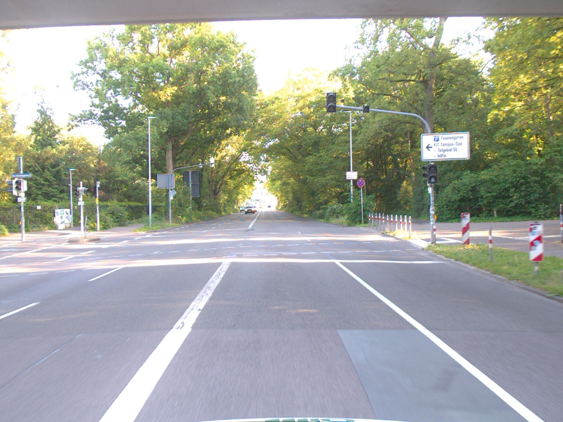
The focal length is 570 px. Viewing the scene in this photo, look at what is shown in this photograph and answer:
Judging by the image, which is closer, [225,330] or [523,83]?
[225,330]

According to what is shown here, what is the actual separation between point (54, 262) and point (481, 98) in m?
34.7

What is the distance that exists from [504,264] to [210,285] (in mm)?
7335

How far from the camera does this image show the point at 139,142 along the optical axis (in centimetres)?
4781

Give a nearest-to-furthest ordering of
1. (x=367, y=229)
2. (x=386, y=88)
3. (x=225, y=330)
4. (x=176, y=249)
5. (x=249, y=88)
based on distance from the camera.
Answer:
(x=225, y=330) < (x=176, y=249) < (x=367, y=229) < (x=249, y=88) < (x=386, y=88)

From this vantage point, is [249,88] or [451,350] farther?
[249,88]

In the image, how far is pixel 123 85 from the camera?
48.8 m

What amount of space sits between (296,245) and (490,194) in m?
21.6

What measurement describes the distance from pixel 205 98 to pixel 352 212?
711 inches

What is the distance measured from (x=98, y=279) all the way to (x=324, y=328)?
26.1ft

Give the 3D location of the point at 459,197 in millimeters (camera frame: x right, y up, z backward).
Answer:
(12483, 902, -39907)

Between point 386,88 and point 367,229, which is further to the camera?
point 386,88

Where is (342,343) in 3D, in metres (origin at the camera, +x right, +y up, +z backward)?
(0.68, -1.41, -6.37)

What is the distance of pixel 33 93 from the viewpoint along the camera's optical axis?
46415mm

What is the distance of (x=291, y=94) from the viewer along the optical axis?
2774 inches

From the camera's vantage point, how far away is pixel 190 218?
5890 centimetres

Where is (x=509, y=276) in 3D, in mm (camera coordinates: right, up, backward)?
(4940, -1352, -12327)

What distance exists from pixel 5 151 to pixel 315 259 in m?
28.0

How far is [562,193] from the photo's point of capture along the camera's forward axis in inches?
1491

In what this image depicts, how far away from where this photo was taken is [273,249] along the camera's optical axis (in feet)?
65.4

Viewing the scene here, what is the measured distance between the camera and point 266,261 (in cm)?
1591

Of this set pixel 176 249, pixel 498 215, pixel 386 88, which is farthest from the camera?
pixel 386 88

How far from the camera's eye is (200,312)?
8.21 metres
